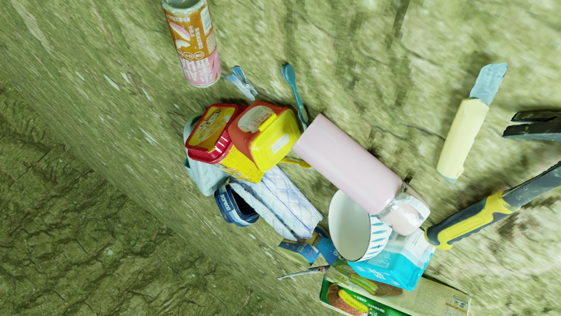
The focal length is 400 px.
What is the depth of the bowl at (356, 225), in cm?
63.3
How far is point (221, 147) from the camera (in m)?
0.655
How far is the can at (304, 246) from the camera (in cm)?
92.2
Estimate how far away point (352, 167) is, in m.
0.509
